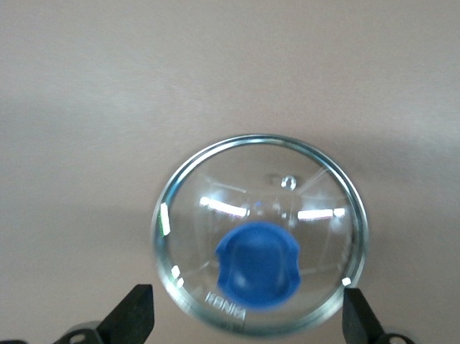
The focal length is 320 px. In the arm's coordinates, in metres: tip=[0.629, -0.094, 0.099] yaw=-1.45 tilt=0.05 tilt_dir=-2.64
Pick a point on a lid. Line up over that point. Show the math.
Lid: pixel (261, 225)
Where the gripper would land: (251, 269)
Offset right in the picture ≈ 0.006 m
Offset up in the picture ≈ 0.028 m
Picture right, in the arm's axes = (cos(yaw), sin(yaw)) = (cos(-1.45), sin(-1.45)) = (0.121, -0.993)
Picture up, in the arm's axes = (-sin(yaw), cos(yaw)) = (0.993, 0.121)
Move = offset right × picture right + offset up × picture up = 0.006 × (0.121, -0.993) + 0.028 × (0.993, 0.121) = (0.029, -0.003) m
Goal = tip + move = (0.629, -0.094) + (0.029, -0.003) = (0.658, -0.097) m
Distance to move = √(0.029² + (-0.003)²) = 0.029 m
Already lined up (within 0.02 m)? 0.029 ≥ 0.02, so no
